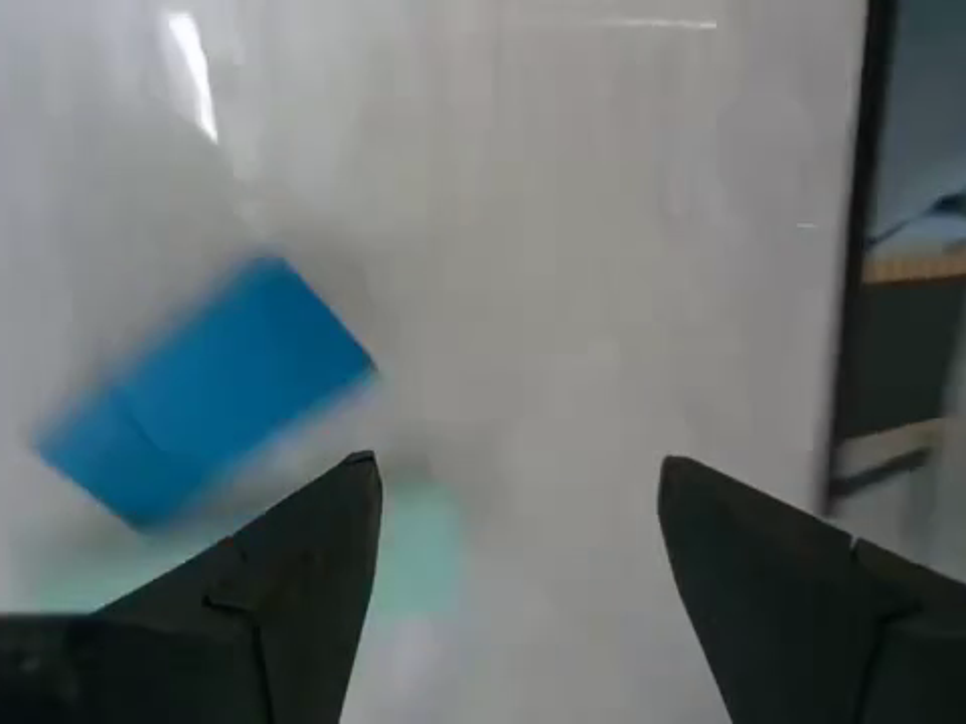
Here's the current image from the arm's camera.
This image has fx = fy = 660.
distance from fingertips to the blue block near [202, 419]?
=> About 69 millimetres straight-line.
